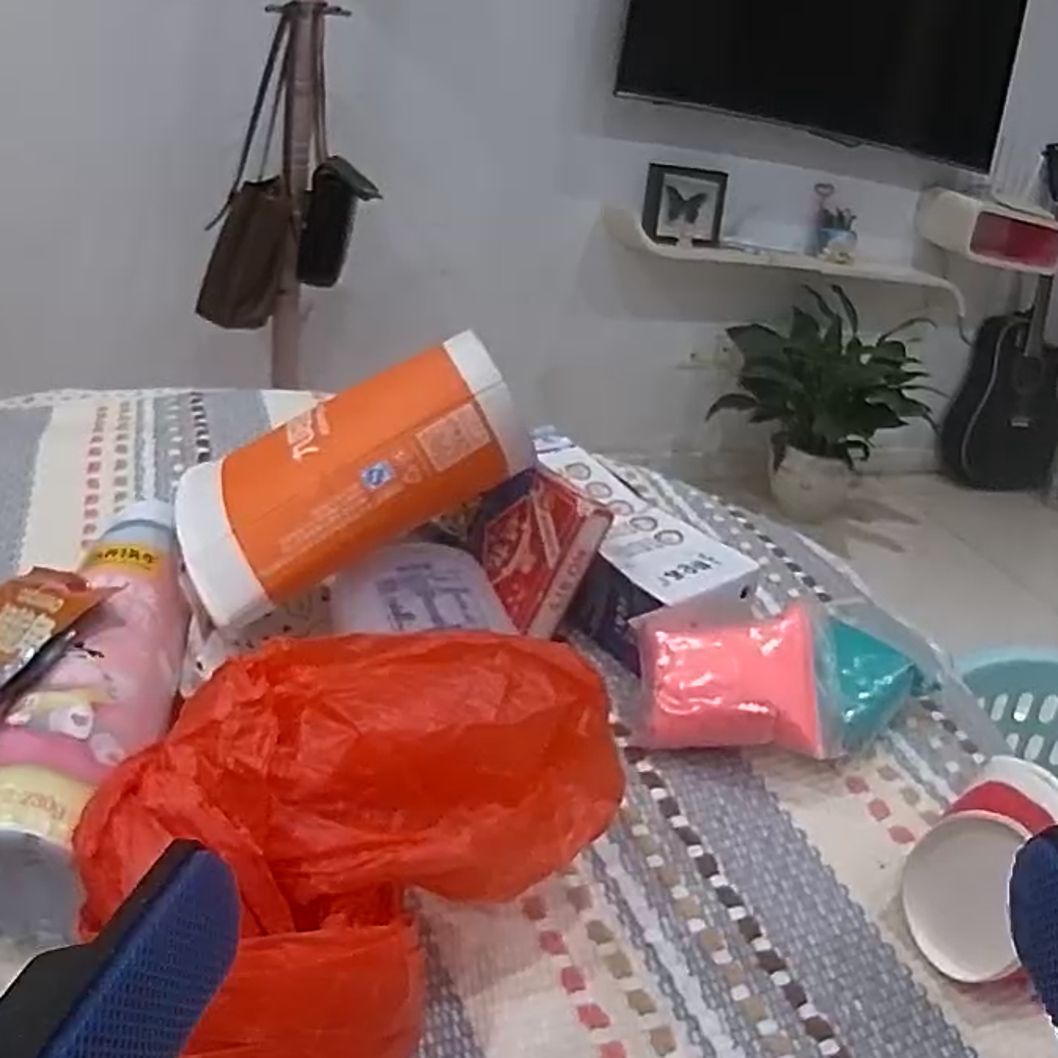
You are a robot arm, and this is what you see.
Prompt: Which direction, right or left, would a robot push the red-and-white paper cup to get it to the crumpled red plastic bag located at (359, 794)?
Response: Left.

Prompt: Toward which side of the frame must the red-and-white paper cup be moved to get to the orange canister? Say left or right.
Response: Left.

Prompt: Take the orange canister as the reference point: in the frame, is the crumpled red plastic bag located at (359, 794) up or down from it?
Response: Down.

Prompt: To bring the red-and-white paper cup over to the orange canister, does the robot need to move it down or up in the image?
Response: Up.

